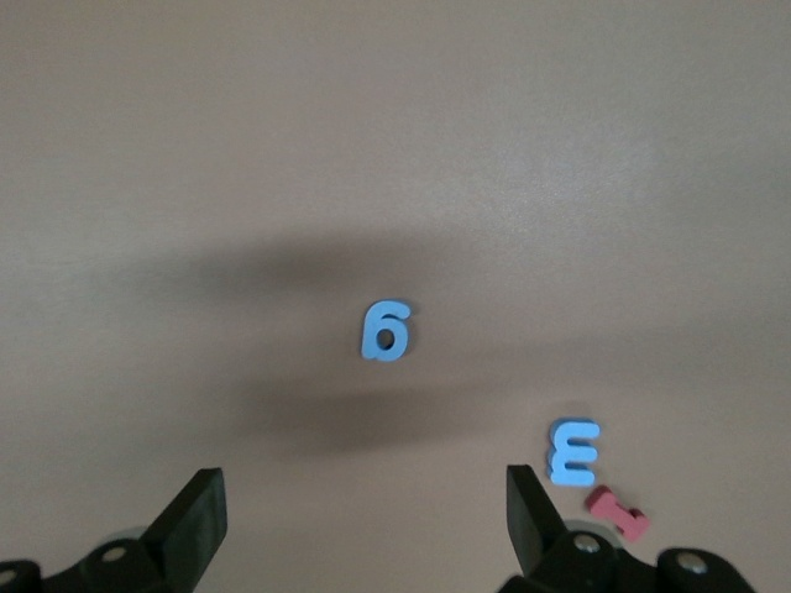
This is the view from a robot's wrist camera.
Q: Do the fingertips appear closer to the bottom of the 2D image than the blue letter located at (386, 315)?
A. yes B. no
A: A. yes
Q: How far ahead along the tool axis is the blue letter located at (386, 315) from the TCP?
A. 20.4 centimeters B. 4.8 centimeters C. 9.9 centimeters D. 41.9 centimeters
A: C. 9.9 centimeters
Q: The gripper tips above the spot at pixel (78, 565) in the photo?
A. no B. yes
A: B. yes
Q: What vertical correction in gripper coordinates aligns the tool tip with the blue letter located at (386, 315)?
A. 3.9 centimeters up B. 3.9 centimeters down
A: A. 3.9 centimeters up
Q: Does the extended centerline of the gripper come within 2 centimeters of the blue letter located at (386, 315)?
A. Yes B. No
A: B. No
